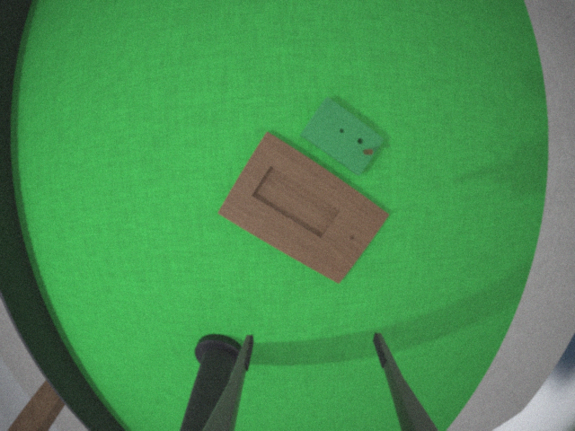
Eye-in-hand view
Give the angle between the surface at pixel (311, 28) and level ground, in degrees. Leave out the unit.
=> 0
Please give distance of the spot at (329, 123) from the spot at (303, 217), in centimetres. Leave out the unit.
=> 13.0
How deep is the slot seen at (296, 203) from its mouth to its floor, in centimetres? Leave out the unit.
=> 0.7
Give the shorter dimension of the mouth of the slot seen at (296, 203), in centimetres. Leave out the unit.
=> 4.6
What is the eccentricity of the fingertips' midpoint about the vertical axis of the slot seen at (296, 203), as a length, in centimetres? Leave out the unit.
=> 3.2
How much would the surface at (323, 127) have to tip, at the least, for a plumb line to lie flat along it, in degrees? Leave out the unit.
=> 90
